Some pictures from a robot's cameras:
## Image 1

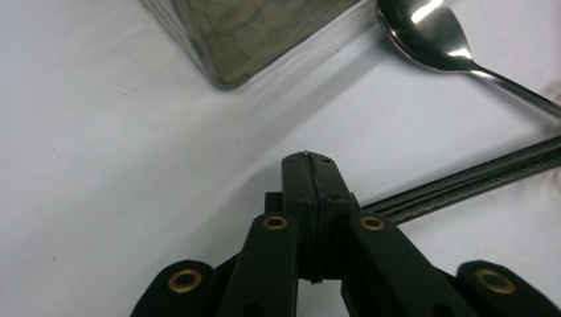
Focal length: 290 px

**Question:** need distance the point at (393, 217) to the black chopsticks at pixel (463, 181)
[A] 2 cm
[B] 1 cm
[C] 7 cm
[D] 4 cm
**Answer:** D

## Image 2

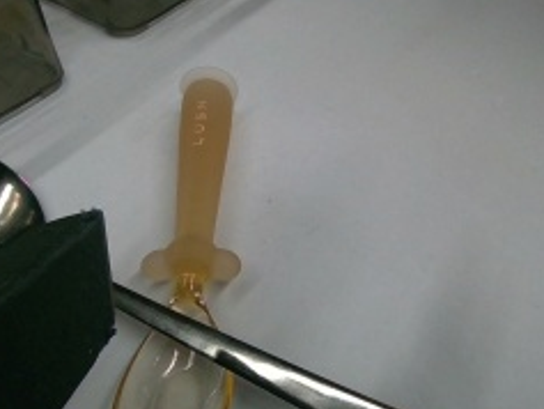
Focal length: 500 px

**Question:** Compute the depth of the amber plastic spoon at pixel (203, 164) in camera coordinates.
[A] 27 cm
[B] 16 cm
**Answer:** B

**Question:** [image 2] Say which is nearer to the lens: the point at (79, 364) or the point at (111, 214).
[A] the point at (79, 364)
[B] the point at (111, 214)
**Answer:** A

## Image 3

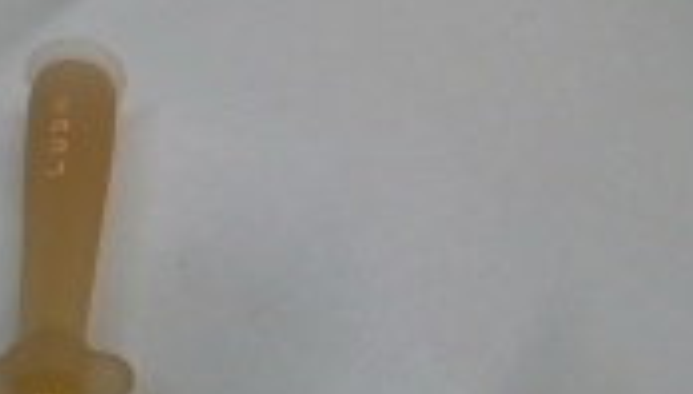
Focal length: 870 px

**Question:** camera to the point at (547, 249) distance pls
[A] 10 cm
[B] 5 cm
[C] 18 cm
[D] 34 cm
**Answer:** C

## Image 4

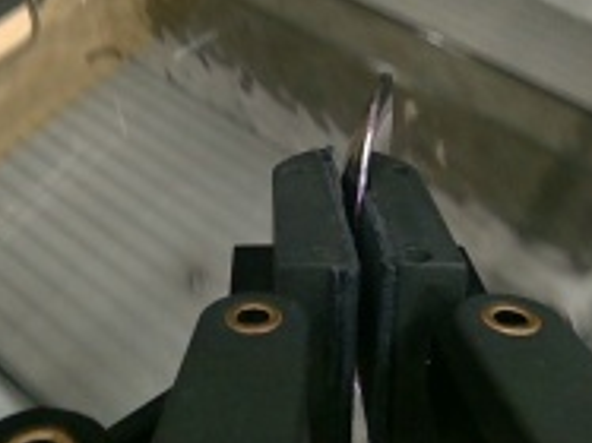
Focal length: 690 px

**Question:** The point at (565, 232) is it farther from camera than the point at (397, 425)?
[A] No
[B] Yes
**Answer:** B

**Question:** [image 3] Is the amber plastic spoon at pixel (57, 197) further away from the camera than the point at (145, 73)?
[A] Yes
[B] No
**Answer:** B

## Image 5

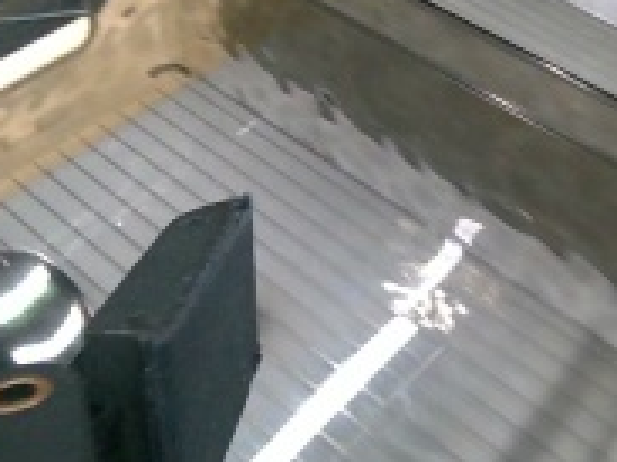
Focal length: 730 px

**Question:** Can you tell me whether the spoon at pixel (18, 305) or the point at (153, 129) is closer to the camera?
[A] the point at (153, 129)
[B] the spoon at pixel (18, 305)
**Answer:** B

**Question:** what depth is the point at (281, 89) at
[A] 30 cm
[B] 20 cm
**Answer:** A

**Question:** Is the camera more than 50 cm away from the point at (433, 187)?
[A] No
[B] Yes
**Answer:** A

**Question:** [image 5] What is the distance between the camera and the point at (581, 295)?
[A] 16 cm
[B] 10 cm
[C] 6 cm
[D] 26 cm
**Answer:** D

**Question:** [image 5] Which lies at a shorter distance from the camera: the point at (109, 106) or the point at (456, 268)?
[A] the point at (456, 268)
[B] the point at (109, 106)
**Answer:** A

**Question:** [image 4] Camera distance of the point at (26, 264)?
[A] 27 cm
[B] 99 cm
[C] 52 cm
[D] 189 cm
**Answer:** A

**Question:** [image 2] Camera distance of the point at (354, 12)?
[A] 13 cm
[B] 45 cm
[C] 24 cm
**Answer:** C

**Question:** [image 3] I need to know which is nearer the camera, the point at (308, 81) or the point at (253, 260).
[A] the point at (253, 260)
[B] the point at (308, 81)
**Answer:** A

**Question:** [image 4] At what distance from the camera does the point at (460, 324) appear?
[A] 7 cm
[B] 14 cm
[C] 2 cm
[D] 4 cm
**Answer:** A

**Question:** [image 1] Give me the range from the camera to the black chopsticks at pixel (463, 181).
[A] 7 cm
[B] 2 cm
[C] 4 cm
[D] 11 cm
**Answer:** D

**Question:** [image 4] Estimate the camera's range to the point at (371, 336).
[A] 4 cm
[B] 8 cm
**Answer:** B

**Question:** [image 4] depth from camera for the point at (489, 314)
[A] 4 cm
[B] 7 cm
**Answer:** B

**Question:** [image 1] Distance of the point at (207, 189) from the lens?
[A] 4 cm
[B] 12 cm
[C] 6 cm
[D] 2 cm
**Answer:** B

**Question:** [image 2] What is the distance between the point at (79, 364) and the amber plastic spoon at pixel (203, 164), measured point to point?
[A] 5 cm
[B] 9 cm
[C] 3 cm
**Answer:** B

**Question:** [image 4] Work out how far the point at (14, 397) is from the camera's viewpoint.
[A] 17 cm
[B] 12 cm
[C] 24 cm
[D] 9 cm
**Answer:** C

